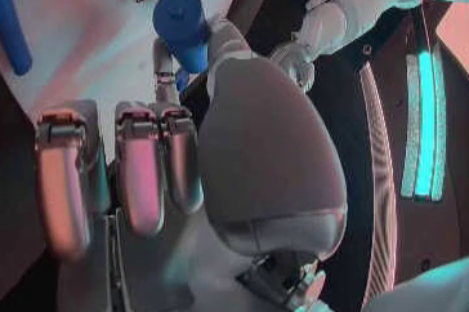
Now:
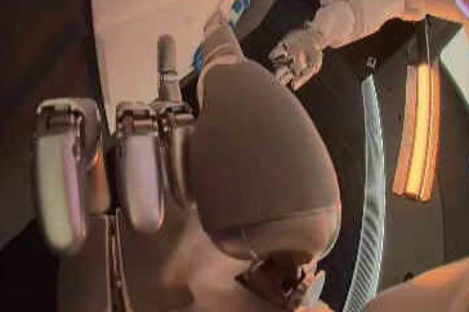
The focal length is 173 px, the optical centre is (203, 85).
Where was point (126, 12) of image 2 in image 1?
[56, 83]
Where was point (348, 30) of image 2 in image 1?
[340, 33]
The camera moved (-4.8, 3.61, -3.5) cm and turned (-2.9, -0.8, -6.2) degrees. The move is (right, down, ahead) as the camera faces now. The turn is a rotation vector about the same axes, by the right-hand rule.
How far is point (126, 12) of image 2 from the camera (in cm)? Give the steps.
Same point in image 1: (56, 83)
Lens distortion: too large to triangulate
Depth ~ 15.1 cm
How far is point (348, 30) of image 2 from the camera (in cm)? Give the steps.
Same point in image 1: (340, 33)
Lens distortion: too large to triangulate
Depth ~ 33.8 cm
